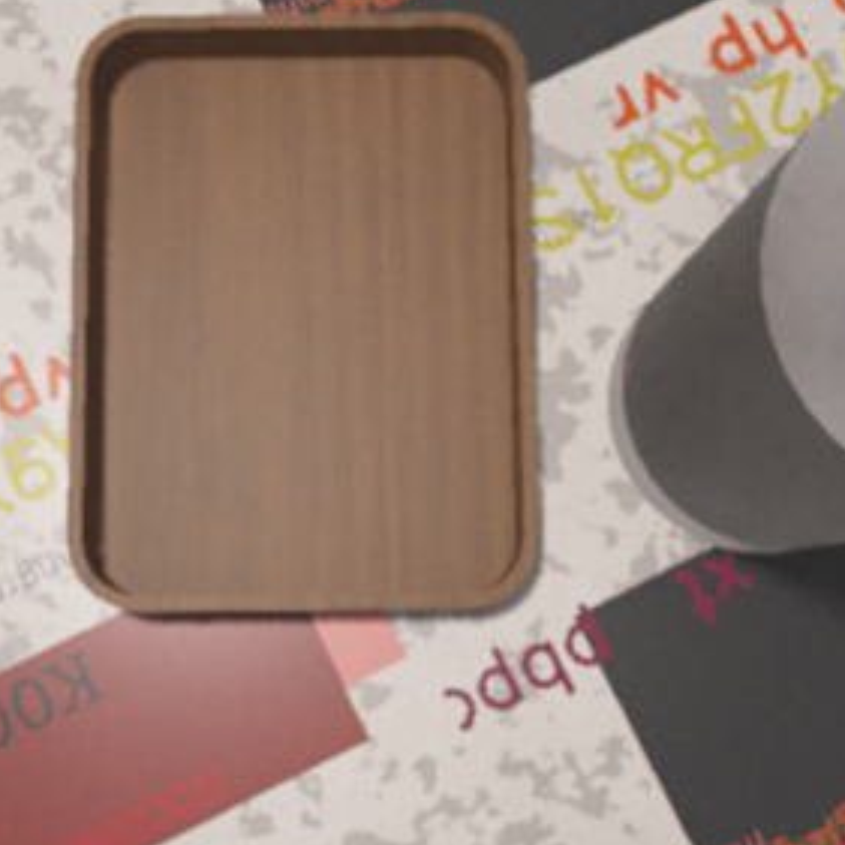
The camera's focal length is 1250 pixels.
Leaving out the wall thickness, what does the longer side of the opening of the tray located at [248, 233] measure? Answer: roughly 4.5 inches
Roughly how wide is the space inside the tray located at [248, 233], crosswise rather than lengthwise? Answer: roughly 3.3 inches
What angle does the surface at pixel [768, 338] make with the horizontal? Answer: roughly 90 degrees
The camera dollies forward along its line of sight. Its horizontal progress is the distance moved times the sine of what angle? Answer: roughly 9 degrees
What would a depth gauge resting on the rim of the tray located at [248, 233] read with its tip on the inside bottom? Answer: roughly 0.6 inches
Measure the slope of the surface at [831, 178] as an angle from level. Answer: roughly 62 degrees
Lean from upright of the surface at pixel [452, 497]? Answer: roughly 90 degrees
